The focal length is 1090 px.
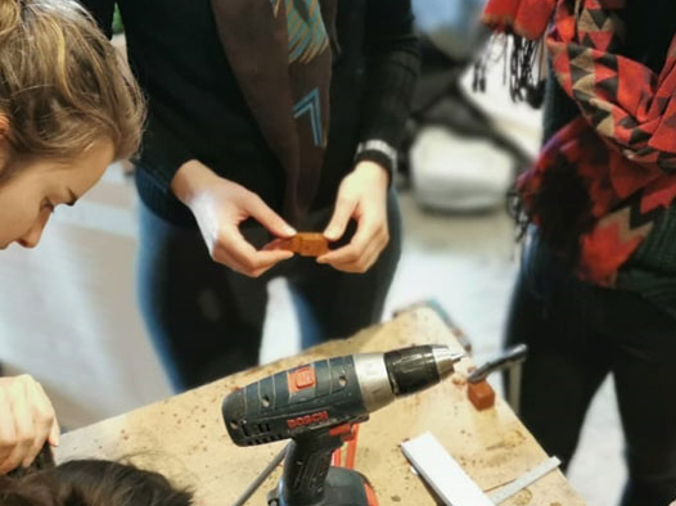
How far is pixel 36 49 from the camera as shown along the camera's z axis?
119 cm

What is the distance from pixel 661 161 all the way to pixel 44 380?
5.11 ft

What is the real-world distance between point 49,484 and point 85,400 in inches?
58.3

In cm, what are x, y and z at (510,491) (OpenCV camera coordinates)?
(22, 30, 135)

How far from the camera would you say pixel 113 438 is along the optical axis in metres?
1.48

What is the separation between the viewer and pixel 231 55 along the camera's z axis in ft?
4.85

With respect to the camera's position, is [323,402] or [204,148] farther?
[204,148]

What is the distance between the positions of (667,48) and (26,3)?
79cm

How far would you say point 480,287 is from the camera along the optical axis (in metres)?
3.03

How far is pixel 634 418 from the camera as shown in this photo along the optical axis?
1.63 m

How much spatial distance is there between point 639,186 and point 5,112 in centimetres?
80

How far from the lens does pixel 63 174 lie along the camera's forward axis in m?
1.25

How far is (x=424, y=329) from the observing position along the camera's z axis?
62.9 inches

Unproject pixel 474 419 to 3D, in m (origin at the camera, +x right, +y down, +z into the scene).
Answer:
(0.19, 0.23, 1.47)

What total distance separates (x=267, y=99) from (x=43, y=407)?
51 centimetres

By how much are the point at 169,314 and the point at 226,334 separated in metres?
0.10

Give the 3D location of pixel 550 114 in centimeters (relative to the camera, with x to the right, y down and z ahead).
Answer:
(31, -20, 157)

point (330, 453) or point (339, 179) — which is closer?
point (330, 453)

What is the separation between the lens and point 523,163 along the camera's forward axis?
3.24 m

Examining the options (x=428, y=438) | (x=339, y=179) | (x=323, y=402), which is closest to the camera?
(x=323, y=402)

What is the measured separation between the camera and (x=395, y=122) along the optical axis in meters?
1.69

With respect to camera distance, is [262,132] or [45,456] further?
[262,132]

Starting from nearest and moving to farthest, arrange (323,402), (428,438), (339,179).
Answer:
(323,402) < (428,438) < (339,179)
